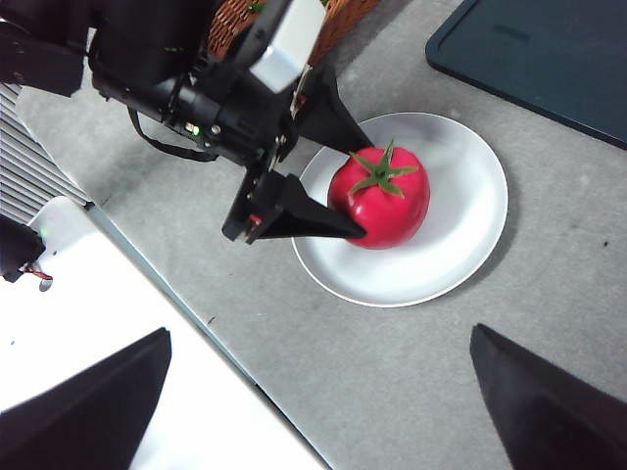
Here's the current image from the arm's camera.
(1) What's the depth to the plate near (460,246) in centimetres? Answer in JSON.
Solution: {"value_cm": 35.7}
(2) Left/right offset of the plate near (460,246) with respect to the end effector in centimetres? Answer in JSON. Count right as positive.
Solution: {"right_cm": 11.2}
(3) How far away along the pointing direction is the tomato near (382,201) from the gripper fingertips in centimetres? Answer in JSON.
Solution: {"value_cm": 20.3}
